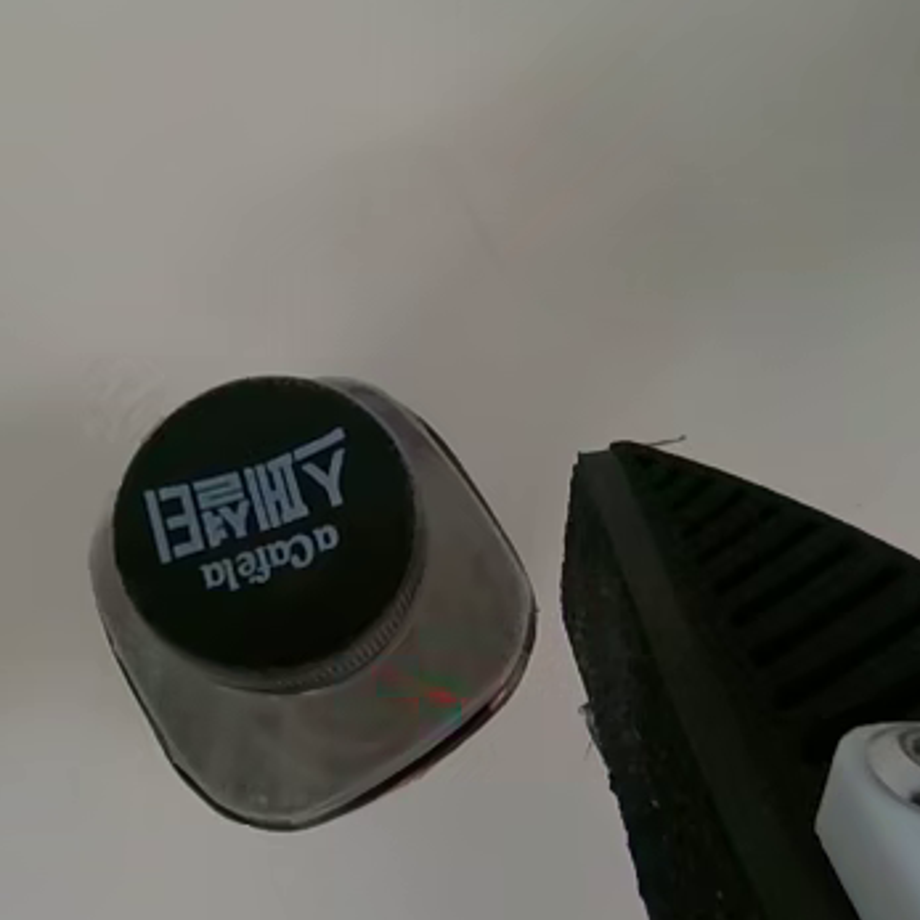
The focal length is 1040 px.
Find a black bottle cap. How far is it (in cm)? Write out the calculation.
Location: (266, 507)
Edges: (115, 524), (414, 524)
Size in pixels = 414 - 115 = 299 px
Physical size ~ 3.8 cm
Depth = focal length * physical size / size in pixels = 1040 * 3.8 / 299 = 13.2 cm
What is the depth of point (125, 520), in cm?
13.1
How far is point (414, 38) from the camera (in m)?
0.354
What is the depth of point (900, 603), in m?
0.088
